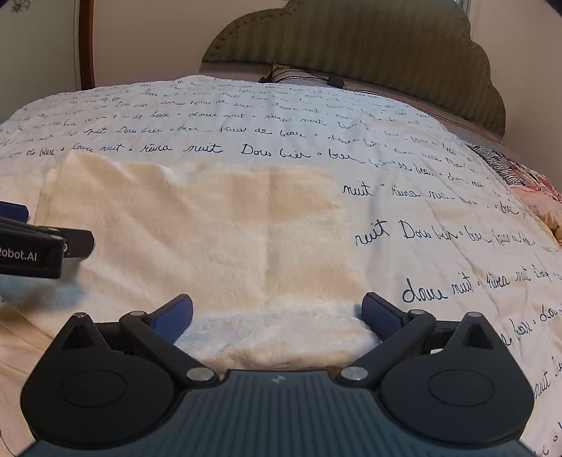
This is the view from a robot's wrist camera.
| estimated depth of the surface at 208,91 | 0.527 meters. |
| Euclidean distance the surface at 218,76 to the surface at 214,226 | 1.377 meters. |
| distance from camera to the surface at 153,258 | 0.183 meters. |
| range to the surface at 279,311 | 0.163 meters. |
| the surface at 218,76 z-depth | 1.222 meters. |
